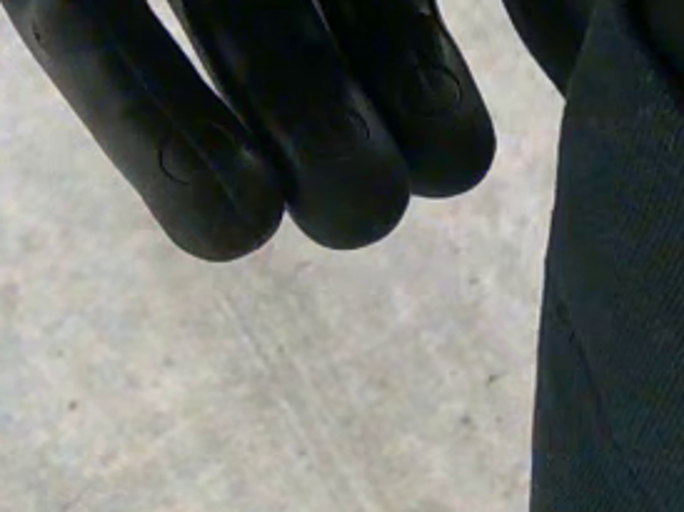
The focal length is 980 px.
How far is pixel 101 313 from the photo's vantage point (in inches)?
27.69

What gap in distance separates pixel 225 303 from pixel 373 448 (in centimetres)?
15.4

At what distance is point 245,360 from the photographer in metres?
0.72

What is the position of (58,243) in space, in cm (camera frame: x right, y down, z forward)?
(-19.3, -0.8, 70.3)

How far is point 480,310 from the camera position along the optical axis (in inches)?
30.51

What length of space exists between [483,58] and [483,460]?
0.33 metres

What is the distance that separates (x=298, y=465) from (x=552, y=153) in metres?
0.33

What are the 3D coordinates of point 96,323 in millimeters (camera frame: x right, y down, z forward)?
(-168, 47, 701)

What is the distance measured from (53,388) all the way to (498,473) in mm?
334

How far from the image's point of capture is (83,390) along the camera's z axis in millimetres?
694

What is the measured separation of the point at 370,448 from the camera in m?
0.74

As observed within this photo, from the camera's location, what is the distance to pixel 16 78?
0.71 metres

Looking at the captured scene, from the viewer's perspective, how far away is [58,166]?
0.71 m

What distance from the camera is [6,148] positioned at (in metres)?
0.70

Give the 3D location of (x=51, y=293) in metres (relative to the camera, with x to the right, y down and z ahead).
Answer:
(-0.197, 0.026, 0.697)

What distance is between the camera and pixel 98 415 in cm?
69.4

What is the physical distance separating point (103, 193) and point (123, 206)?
16 millimetres
